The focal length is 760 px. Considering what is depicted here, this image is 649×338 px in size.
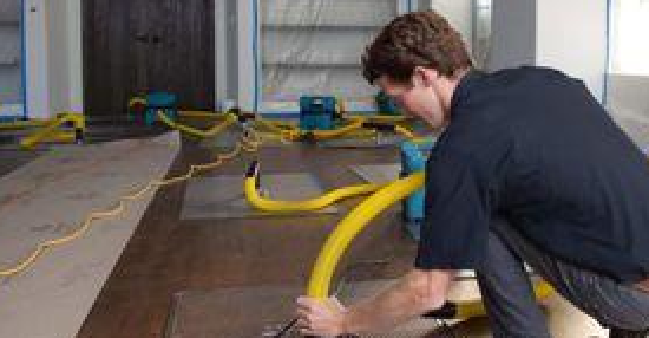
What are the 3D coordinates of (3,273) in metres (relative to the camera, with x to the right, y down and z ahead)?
(-1.01, 0.32, 2.60)

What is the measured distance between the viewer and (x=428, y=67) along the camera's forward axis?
1450mm

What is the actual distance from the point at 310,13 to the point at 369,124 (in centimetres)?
200

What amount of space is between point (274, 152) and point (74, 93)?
4157mm

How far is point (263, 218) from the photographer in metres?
3.32

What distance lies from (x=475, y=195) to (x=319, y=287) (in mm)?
475

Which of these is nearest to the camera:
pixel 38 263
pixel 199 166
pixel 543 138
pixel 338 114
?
pixel 543 138

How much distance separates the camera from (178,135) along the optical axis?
247 inches

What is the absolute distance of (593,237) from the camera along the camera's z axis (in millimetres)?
1469

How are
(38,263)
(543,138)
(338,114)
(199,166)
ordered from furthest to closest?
(338,114)
(199,166)
(38,263)
(543,138)

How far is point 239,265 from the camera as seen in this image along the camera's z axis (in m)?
2.65

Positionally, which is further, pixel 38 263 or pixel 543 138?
pixel 38 263

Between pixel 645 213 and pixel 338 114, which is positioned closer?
pixel 645 213

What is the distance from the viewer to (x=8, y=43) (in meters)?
8.07

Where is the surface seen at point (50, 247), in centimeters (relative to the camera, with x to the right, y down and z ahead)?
(-97, 27, 292)

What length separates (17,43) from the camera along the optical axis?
806cm

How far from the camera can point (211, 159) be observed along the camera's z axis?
16.7ft

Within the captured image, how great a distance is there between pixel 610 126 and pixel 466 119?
0.33m

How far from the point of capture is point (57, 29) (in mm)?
8343

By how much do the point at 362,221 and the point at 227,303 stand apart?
778 millimetres

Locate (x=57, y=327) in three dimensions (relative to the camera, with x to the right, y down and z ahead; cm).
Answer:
(-69, 41, 214)

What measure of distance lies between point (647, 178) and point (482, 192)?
389mm

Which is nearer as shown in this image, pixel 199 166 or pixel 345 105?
pixel 199 166
